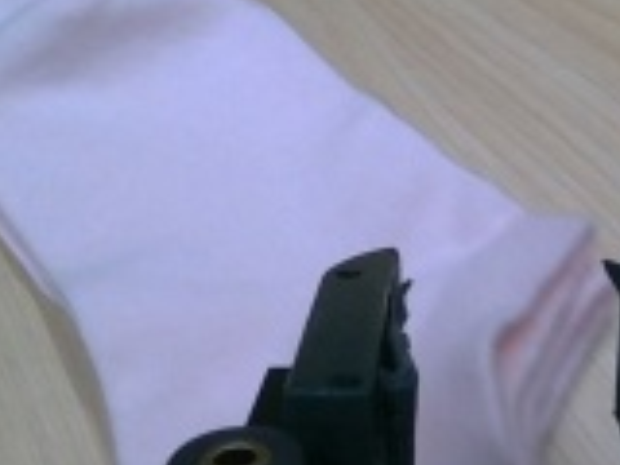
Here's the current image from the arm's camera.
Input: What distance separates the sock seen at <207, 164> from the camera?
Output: 19.5 cm, roughly.
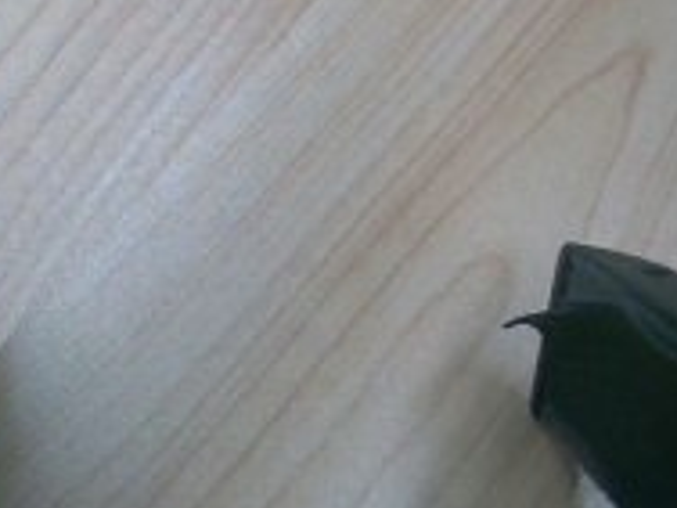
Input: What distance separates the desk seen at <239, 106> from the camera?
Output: 12.4 cm, roughly.
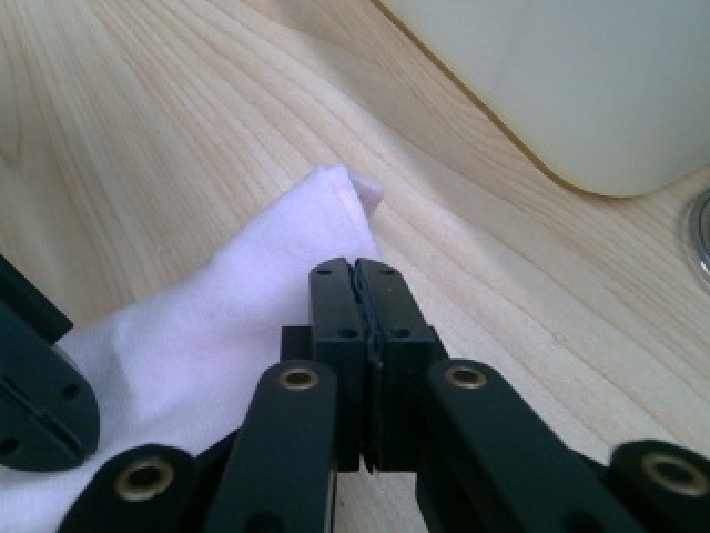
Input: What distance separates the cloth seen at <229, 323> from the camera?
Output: 9.5 cm, roughly.
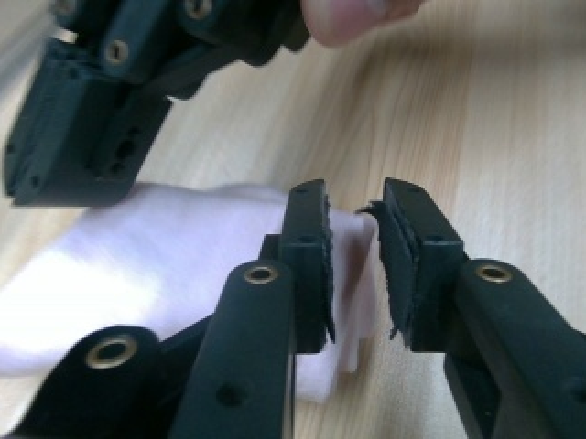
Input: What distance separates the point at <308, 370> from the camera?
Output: 9.2 cm, roughly.
